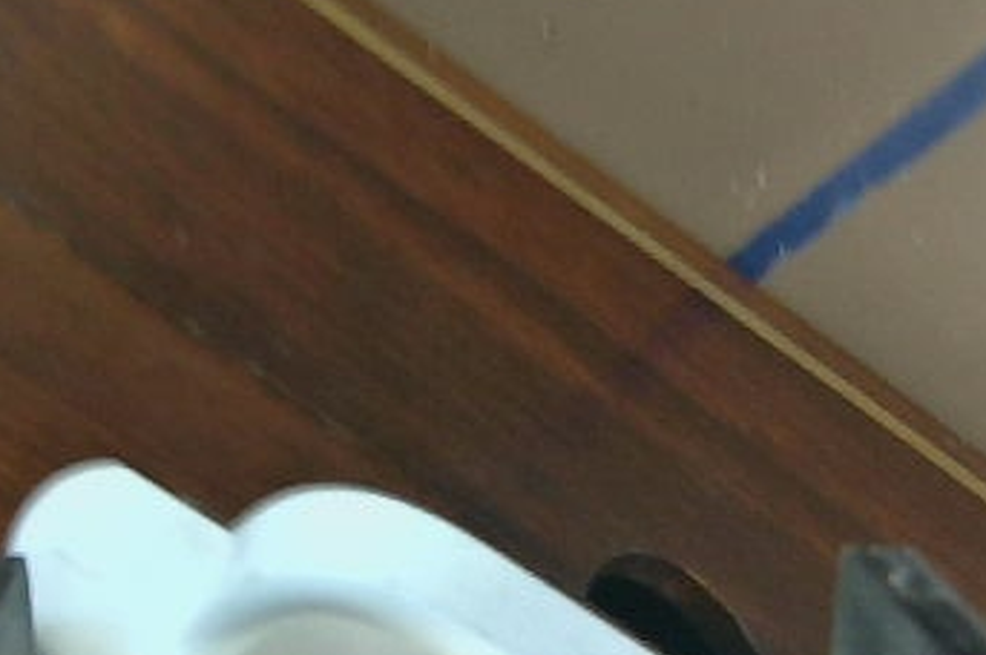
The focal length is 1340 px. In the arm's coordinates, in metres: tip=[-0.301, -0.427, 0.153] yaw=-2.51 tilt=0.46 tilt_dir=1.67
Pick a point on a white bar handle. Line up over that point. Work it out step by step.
White bar handle: pixel (372, 630)
Going straight down, the gripper lands at: (432, 561)
Offset right in the picture ≈ -0.005 m
Offset up in the picture ≈ 0.000 m
Picture right, in the arm's axes = (cos(yaw), sin(yaw)) = (cos(-2.51), sin(-2.51)) = (-0.807, -0.590)
Picture up, in the arm's axes = (-sin(yaw), cos(yaw)) = (0.590, -0.807)
Move = offset right · picture right + offset up · picture up = -0.005 · (-0.807, -0.590) + 0.000 · (0.590, -0.807) = (0.004, 0.003) m
Goal = tip + move = (-0.301, -0.427) + (0.004, 0.003) = (-0.297, -0.424) m
Length of the move = √(0.004² + 0.003²) = 0.005 m
Lined up before moving (within 0.02 m)? 0.005 < 0.02, so yes
